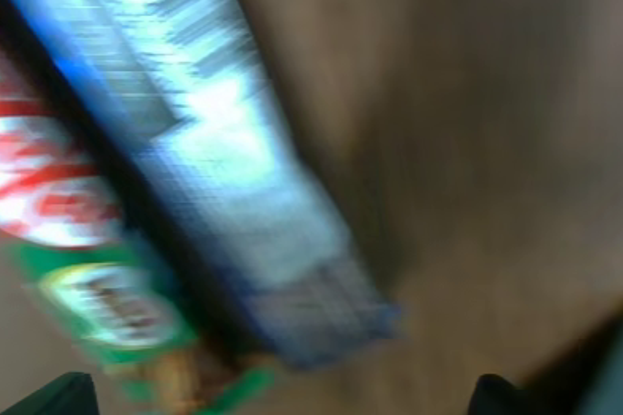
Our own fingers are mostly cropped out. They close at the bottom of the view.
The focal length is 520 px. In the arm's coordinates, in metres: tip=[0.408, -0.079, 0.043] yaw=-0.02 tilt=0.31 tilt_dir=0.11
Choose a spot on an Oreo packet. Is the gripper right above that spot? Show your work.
Oreo packet: pixel (124, 7)
Spot straight below the gripper: (233, 307)
Offset right in the picture ≈ -0.018 m
Offset up in the picture ≈ 0.067 m
Picture right, in the arm's axes = (cos(yaw), sin(yaw)) = (cos(-0.02), sin(-0.02)) = (1.000, -0.020)
Picture up, in the arm's axes = (-sin(yaw), cos(yaw)) = (0.020, 1.000)
Move = offset right × picture right + offset up × picture up = -0.018 × (1.000, -0.020) + 0.067 × (0.020, 1.000) = (-0.017, 0.067) m
New position = tip + move = (0.408, -0.079) + (-0.017, 0.067) = (0.391, -0.012) m
Distance to move = √((-0.017)² + 0.067²) = 0.069 m
Lined up (within 0.02 m)? 0.069 ≥ 0.02, so no
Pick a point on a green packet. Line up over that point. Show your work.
Green packet: pixel (113, 306)
Spot straight below the gripper: (233, 307)
Offset right in the picture ≈ -0.027 m
Offset up in the picture ≈ 0.006 m
Picture right, in the arm's axes = (cos(yaw), sin(yaw)) = (cos(-0.02), sin(-0.02)) = (1.000, -0.020)
Picture up, in the arm's axes = (-sin(yaw), cos(yaw)) = (0.020, 1.000)
Move = offset right × picture right + offset up × picture up = -0.027 × (1.000, -0.020) + 0.006 × (0.020, 1.000) = (-0.027, 0.007) m
New position = tip + move = (0.408, -0.079) + (-0.027, 0.007) = (0.381, -0.072) m
Distance to move = √((-0.027)² + 0.007²) = 0.028 m
Already lined up (within 0.02 m)? 0.028 ≥ 0.02, so no
